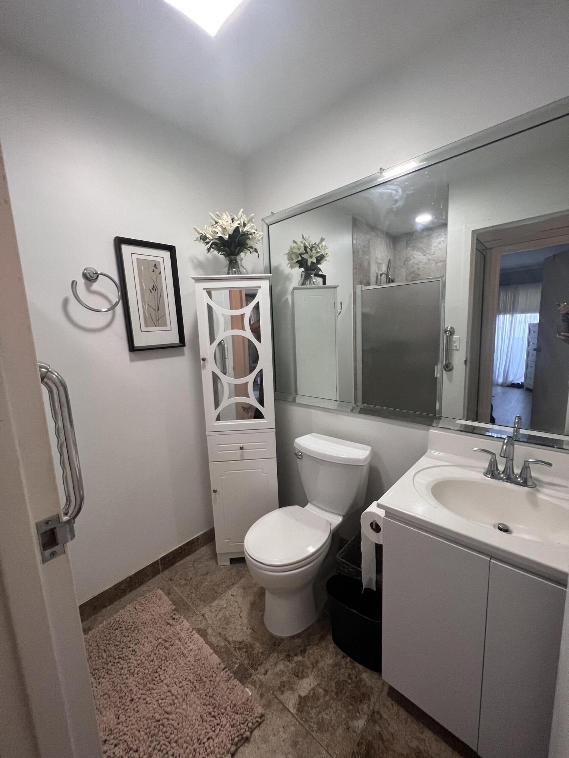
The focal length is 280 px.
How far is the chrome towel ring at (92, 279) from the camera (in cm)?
130.2
